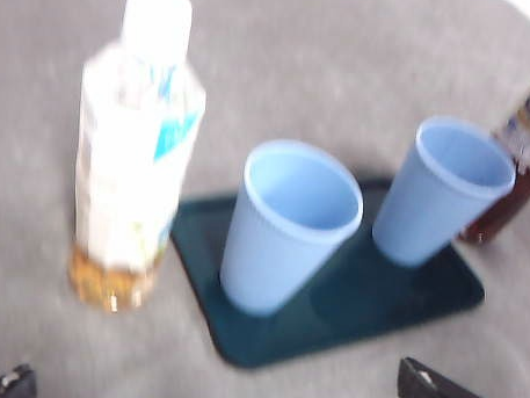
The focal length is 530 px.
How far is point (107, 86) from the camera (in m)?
0.254
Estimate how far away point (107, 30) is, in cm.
59.4
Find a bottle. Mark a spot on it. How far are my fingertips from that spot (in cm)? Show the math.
Where the fingertips would meet: at (222, 377), depth ≈ 12.3 cm
Bottle: at (142, 89), depth ≈ 25.2 cm
Forward = object depth − fingertip depth = 25.2 − 12.3 = 12.9 cm
Right of the fingertips ≈ -3.8 cm
Down from the fingertips ≈ -10.7 cm
Straight-line distance = √(forward² + right² + down²) = √(12.9² + (-3.8)² + (-10.7)²) = 17.2 cm
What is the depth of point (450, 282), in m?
0.481
